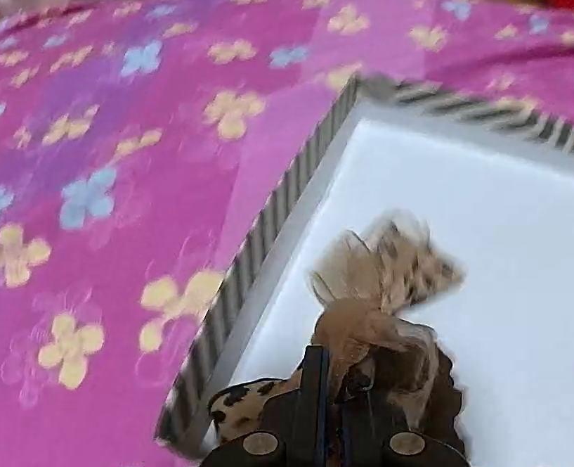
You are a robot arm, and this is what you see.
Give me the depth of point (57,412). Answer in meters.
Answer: 0.162 m
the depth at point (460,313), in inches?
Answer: 7.0 in
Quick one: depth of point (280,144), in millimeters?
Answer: 257 mm
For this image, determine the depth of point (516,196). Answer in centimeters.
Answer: 21.7 cm
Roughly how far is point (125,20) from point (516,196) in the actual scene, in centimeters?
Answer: 47.3 cm
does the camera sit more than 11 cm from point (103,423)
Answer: Yes
